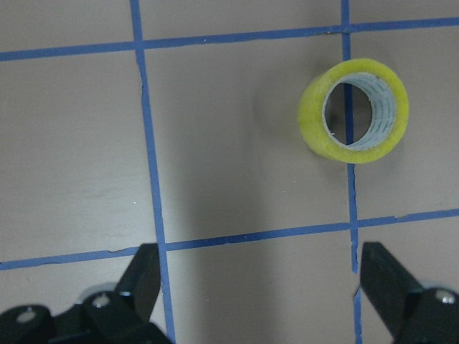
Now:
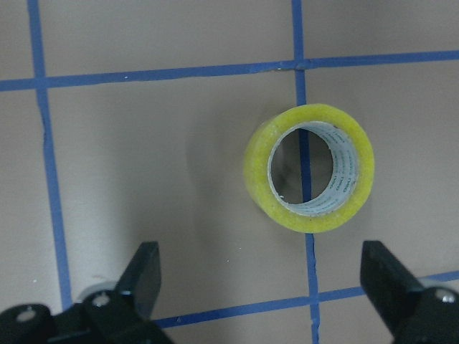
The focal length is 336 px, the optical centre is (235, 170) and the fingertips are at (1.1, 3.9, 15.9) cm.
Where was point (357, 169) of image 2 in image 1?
[394, 112]
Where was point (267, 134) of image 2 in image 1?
[323, 83]
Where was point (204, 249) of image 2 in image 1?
[265, 181]
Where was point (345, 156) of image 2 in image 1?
[384, 104]
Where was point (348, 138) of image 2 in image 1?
[388, 87]
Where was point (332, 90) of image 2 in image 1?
[372, 51]
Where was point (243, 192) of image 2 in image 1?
[298, 134]
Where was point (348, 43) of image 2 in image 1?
[387, 10]
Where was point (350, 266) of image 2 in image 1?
[385, 199]
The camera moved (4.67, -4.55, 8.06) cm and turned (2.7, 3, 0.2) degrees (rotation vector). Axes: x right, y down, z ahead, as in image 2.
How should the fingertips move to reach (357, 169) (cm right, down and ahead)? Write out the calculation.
Same point in image 1: (394, 112)
Lens distortion: small
With the camera's turn undone = (394, 112) rotated by (-2.7, -3, -0.2) degrees = (372, 129)
Shift in y = 129 - 169 = -40 px
Pixels from centre = 129 - 170 = -41 px
Depth = (focal length * move down - pixels from centre * move ahead) / shift = (336 * (-4.55) - (-41) * 8.06) / (-40) = (-1528.8 - (-330.46)) / (-40) = -1198.34 / (-40) = 30.0 cm
Right of the camera = (x - centre x) * depth / focal length = (357 - 235) * 30.0 / 336 = 10.9 cm
Down from the camera = (y - centre y) * depth / focal length = (169 - 170) * 30.0 / 336 = -0.1 cm
From the fingertips = (right, down, depth) - fingertips = (10.9, -0.1, 30.0) - (1.1, 3.9, 15.9) = (9.8, -4.0, 14.1) cm
Between the fingers? no
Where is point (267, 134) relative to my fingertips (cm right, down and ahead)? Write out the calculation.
Same point in image 1: (323, 83)
Lens distortion: small
With the camera's turn undone = (323, 83) rotated by (-2.7, -3, -0.2) degrees = (303, 100)
Shift in x = 303 - 267 = 36 px
Pixels from centre = 303 - 235 = 68 px
Depth = (focal length * move right - pixels from centre * move ahead) / shift = (336 * 4.67 - 68 * 8.06) / 36 = (1569.12 - 548.08) / 36 = 1021.04 / 36 = 28.4 cm
Right of the camera = (x - centre x) * depth / focal length = (267 - 235) * 28.4 / 336 = 2.7 cm
Down from the camera = (y - centre y) * depth / focal length = (134 - 170) * 28.4 / 336 = -3.0 cm
From the fingertips = (right, down, depth) - fingertips = (2.7, -3.0, 28.4) - (1.1, 3.9, 15.9) = (1.6, -6.9, 12.5) cm
Between the fingers? no
